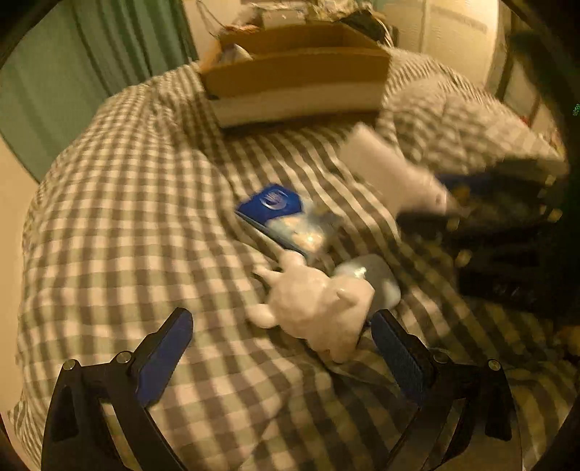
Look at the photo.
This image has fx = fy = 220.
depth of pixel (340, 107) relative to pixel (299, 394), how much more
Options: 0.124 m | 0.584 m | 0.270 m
0.124 m
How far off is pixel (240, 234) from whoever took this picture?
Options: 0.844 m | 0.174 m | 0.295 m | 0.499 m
0.174 m
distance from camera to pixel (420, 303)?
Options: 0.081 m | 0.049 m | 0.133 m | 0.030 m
0.133 m
